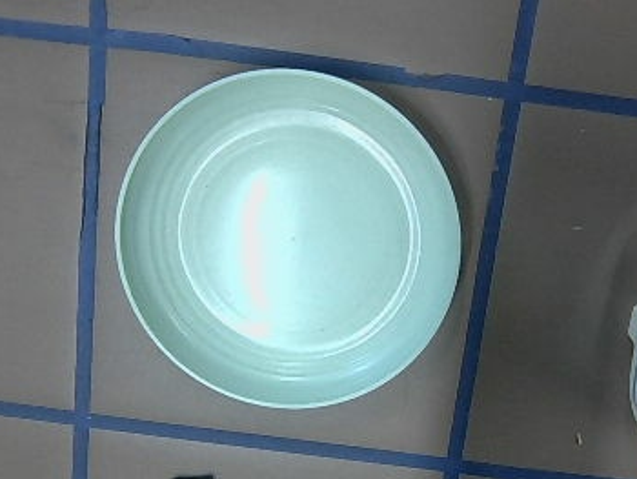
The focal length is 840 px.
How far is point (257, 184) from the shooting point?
1.683 feet

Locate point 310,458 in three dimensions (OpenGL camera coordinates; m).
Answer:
(-0.005, -0.140, -0.535)

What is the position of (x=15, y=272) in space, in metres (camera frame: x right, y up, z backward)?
(-0.186, -0.021, -0.540)

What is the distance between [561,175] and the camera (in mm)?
494

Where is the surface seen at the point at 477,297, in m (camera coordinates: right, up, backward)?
(0.098, -0.036, -0.509)

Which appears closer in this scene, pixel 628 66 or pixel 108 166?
pixel 628 66

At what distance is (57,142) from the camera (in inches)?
20.75

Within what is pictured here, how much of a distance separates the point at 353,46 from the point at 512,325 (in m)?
0.192

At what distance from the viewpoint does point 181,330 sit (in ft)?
1.721

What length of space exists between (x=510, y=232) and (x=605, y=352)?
96mm

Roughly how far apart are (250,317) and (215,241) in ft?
0.168

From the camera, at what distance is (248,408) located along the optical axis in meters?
0.536

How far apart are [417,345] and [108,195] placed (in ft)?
0.682

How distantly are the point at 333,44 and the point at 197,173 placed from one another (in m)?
0.111

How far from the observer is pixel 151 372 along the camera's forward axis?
539mm

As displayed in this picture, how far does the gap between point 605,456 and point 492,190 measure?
184mm

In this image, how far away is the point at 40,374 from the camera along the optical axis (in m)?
0.548

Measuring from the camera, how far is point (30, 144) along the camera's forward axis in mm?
529

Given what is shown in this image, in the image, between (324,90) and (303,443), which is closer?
(324,90)

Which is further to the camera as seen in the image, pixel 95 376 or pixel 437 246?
pixel 95 376

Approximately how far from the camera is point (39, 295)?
541 millimetres
